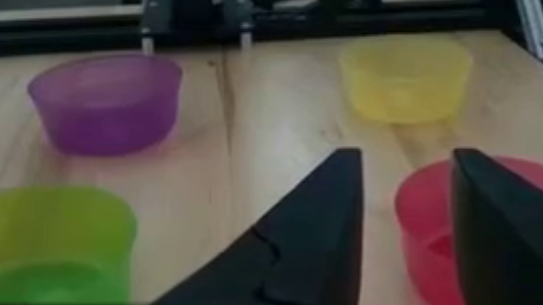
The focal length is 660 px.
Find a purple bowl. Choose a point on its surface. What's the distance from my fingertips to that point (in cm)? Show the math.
Where the fingertips would meet: pixel (419, 189), depth ≈ 11.0 cm
Purple bowl: pixel (84, 123), depth ≈ 48.8 cm
Forward = object depth - fingertip depth = 48.8 - 11.0 = 37.8 cm
Right of the fingertips ≈ -21.4 cm
Down from the fingertips ≈ 1.7 cm
Distance = sqrt(forward^2 + right^2 + down^2) = sqrt(37.8^2 + (-21.4)^2 + 1.7^2) = 43.5 cm
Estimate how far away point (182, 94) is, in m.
0.62
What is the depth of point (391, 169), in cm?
49.1
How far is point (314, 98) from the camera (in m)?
0.61
